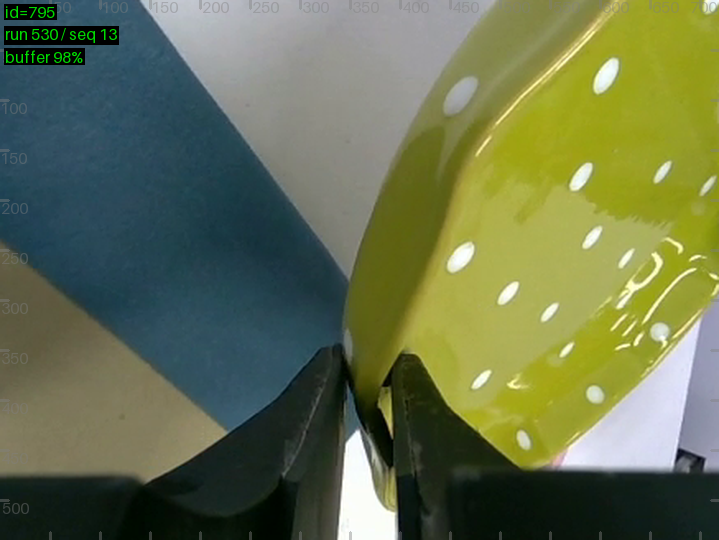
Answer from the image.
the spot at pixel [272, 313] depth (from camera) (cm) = 21
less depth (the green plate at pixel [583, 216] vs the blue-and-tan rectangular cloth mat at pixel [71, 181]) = blue-and-tan rectangular cloth mat
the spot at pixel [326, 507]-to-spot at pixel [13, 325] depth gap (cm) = 5
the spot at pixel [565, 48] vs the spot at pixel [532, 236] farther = spot at pixel [532, 236]
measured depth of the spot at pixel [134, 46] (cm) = 16
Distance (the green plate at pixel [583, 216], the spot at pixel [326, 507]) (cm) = 12
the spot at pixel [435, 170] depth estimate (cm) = 10
